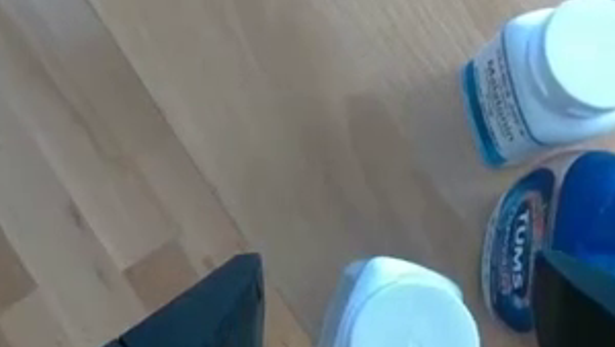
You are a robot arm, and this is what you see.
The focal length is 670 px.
the blue-capped jar at pixel x=593, y=230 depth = 19.7 cm
estimated 3D distance, pixel x=39, y=311 to pixel x=517, y=284 = 29.6 cm
pixel x=579, y=329 distance from lens = 8.8 cm
